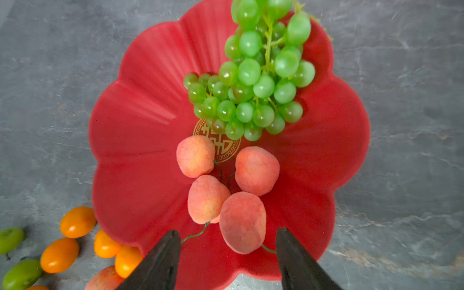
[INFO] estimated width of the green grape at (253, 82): 17 mm
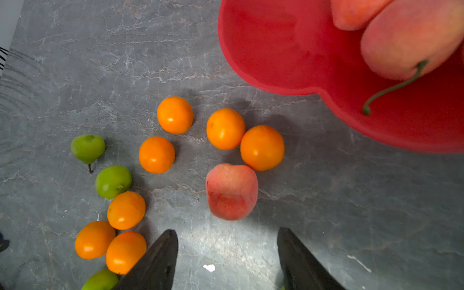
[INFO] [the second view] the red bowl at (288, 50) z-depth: 131 mm
